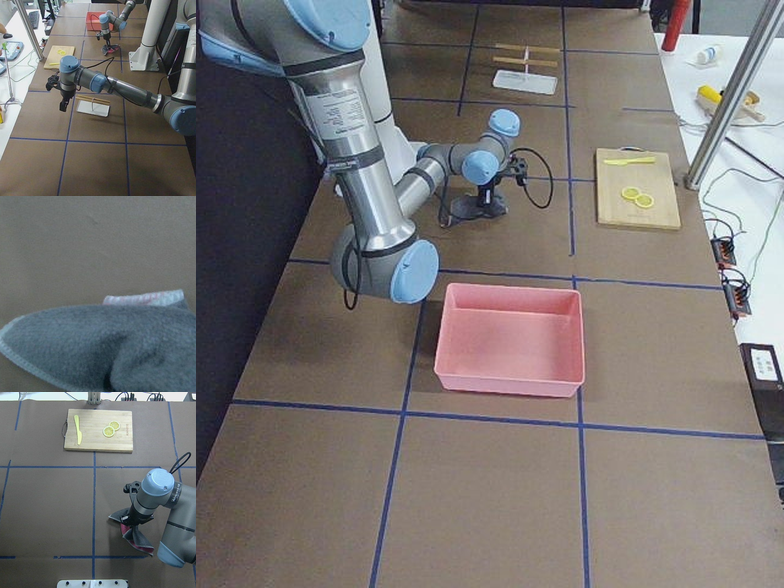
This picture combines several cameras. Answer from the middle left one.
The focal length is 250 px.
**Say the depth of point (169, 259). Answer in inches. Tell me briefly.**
5.5 in from the camera.

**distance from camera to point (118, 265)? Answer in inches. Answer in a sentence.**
I'd say 5.8 in.

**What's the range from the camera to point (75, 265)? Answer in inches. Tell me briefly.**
Roughly 6.0 in from the viewpoint.

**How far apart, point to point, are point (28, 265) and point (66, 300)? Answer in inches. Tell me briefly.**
~1.3 in

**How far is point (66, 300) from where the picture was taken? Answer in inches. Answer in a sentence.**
I'd estimate 6.2 in.

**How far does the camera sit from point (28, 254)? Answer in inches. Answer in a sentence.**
That's 6.1 in.

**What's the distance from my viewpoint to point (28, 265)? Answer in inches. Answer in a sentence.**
Point (28, 265) sits about 6.2 in away.

